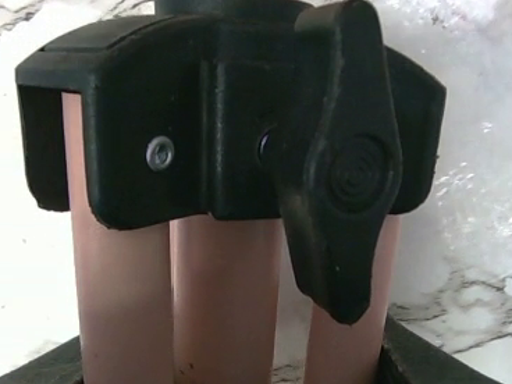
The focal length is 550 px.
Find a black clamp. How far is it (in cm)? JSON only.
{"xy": [234, 107], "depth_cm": 7.7}
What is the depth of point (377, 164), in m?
0.075
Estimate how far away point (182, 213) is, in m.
0.078
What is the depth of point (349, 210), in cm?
7.5
